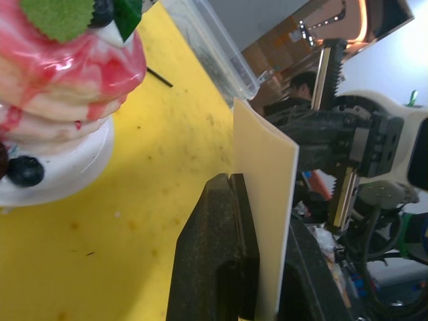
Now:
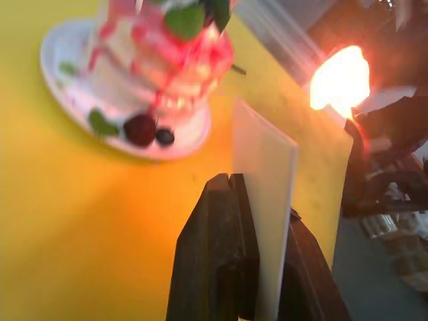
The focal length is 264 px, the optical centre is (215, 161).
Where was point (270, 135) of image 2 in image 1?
on the gripper
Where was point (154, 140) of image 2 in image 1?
[5, 180]
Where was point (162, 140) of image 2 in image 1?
[19, 178]
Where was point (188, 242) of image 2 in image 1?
on the gripper
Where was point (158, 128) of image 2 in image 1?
[13, 161]
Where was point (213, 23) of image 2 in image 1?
[113, 23]
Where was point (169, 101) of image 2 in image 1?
[34, 123]
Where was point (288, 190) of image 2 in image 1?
on the gripper
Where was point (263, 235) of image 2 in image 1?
on the gripper
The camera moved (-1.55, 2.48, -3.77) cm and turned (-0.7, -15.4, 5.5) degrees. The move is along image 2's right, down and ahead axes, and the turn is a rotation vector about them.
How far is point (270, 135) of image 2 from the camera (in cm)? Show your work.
Match in image 1: it moves with the camera, so can't triangulate
Depth by eye ~ 6.0 cm
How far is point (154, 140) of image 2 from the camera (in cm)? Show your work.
Match in image 1: (5, 180)
Lens distortion: small
Corrected for the turn = (5, 180) rotated by (0.7, 15.4, -5.5) degrees = (105, 188)
Disparity in x = 105 - 154 = -49 px
Pixels from centre = 105 - 215 = -110 px
Depth = (focal length * move right - pixels from centre * move ahead) / disparity = (264 * (-1.55) - (-110) * (-3.77)) / (-49) = (-409.2 - 414.7) / (-49) = -823.9 / (-49) = 16.8 cm
